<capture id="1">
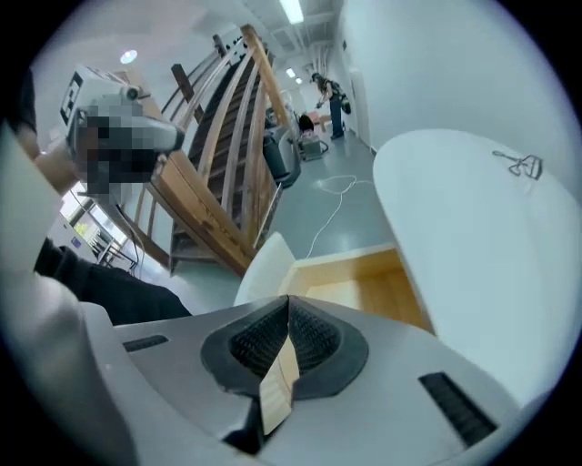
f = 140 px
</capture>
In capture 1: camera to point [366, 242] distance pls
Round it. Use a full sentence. From where the picture was taken, point [366, 242] is about 0.9 m away.
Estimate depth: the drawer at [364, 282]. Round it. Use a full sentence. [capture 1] The z-distance from the camera to the drawer at [364, 282] is 0.3 m.
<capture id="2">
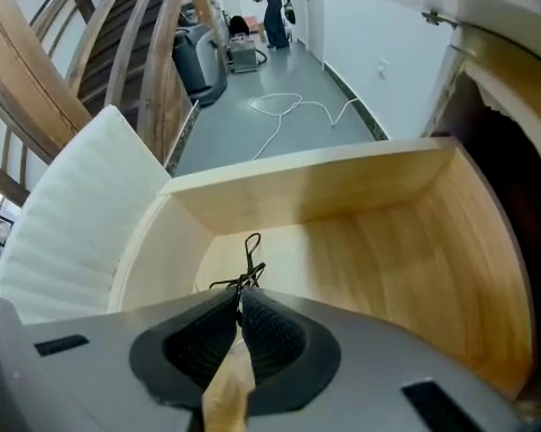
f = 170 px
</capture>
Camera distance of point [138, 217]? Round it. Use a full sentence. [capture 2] The camera sees point [138, 217] at a depth of 0.1 m.
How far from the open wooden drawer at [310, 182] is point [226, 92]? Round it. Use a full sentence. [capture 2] distance from point [226, 92] to the open wooden drawer at [310, 182] is roughly 1.9 m
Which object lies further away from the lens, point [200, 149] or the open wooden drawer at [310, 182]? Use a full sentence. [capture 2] Measured from the camera, the farther of point [200, 149] and the open wooden drawer at [310, 182] is point [200, 149].
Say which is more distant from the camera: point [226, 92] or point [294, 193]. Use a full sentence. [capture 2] Comparing how far point [226, 92] and point [294, 193] are from the camera, the farther is point [226, 92].
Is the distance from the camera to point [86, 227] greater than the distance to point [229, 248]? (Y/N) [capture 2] N.
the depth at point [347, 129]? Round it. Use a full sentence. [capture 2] Measured from the camera, point [347, 129] is 1.1 m away.
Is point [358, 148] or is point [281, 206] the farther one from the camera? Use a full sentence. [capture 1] Between point [358, 148] and point [281, 206], the one lying at greater depth is point [358, 148].
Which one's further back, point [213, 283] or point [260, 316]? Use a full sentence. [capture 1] Of the pair point [213, 283] and point [260, 316], the one farther out is point [213, 283].
